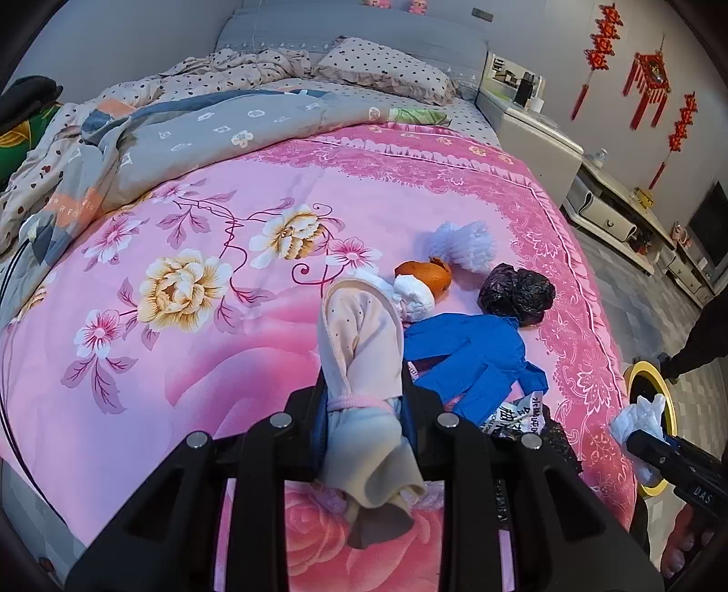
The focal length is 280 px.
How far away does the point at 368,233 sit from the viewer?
341 mm

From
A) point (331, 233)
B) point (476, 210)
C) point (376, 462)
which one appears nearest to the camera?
point (376, 462)

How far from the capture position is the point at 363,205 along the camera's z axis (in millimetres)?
377

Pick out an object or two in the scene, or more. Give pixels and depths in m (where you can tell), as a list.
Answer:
- grey quilt [182, 132]: 0.438 m
- low cabinet [614, 214]
- pink bedspread [182, 364]: 0.189 m

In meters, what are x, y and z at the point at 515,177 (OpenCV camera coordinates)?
(0.339, -0.266, 0.527)

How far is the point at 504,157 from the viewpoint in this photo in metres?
0.613

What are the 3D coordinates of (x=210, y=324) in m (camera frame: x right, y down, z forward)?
(-0.139, 0.025, 0.224)

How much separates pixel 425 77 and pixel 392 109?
0.832 m

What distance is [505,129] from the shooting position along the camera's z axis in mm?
932

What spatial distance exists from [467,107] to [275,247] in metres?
1.539

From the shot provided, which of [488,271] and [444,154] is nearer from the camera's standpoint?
[488,271]

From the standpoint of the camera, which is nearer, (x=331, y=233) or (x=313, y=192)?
(x=331, y=233)

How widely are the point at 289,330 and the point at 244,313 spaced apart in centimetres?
4.7

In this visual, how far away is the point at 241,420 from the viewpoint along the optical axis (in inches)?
6.85

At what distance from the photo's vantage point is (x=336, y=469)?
0.070m

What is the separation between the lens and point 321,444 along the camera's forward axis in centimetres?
7.6

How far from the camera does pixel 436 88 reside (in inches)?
44.93

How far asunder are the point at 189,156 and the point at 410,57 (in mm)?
1603
